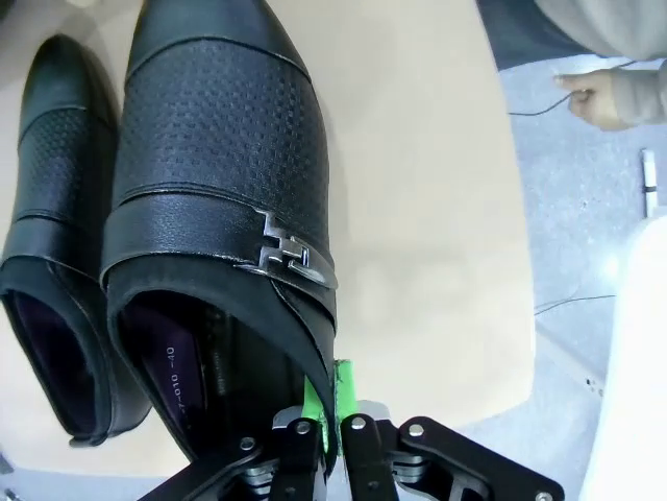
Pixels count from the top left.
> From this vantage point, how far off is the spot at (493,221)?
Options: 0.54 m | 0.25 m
0.25 m
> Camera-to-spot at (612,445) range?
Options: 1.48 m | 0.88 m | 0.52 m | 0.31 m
0.31 m
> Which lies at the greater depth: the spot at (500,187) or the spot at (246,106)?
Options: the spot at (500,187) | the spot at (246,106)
the spot at (500,187)
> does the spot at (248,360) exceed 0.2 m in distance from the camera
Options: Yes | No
No
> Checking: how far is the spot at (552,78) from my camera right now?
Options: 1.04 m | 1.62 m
1.04 m
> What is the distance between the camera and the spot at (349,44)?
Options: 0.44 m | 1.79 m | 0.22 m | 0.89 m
0.22 m
